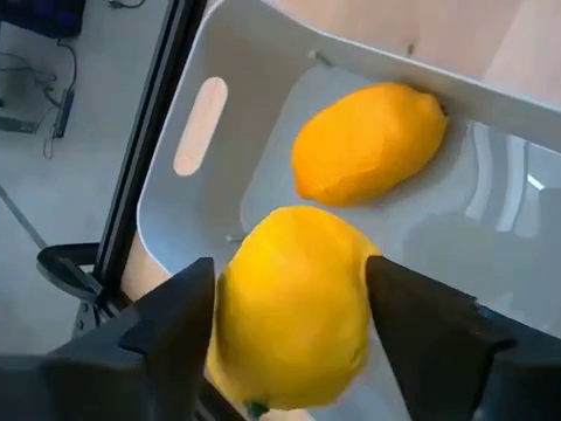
the orange lemon at pixel (368, 139) measured width ... 5cm
camera range to the orange lemon at pixel (368, 139) ... 17cm
point-to-point distance the yellow lemon at pixel (293, 306)–the orange lemon at pixel (368, 139) ... 10cm
